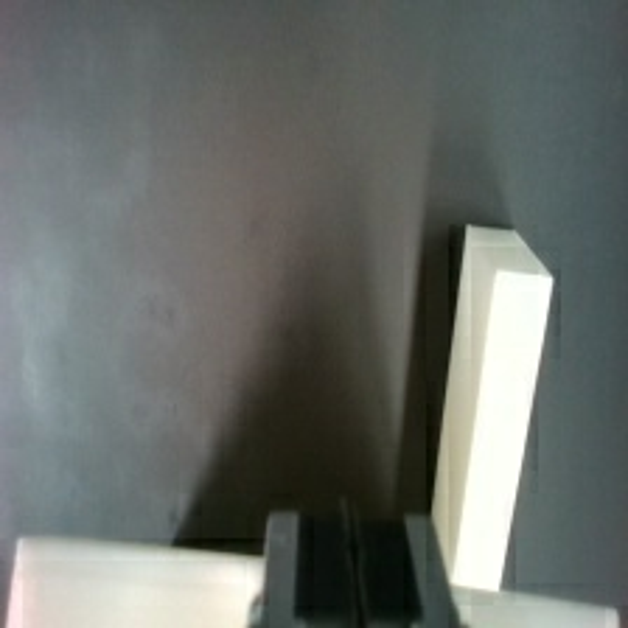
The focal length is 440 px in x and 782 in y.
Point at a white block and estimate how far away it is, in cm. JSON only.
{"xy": [506, 292], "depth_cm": 15.6}
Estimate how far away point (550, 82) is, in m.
0.170
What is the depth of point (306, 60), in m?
0.164
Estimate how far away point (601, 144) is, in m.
0.176
